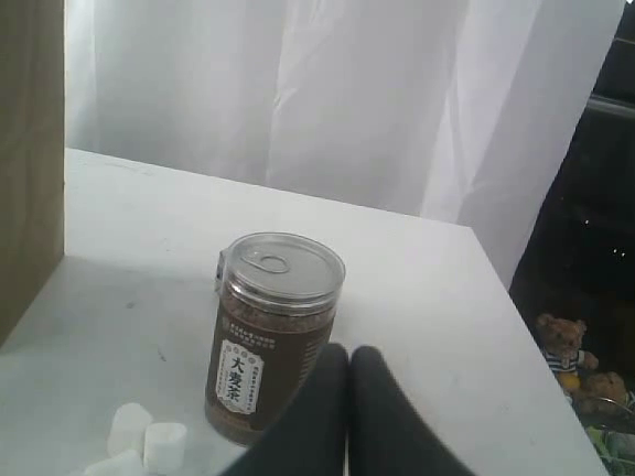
Would the brown paper bag at 27,166 get closer to the centre if the camera's view shifted left?
=> yes
After spinning the image a full circle, would the brown paper bag at 27,166 lie right or left of centre?
=> left
If this image were spun half a turn, would the gripper appear left of the dark silver-lidded jar at 268,330?
=> yes
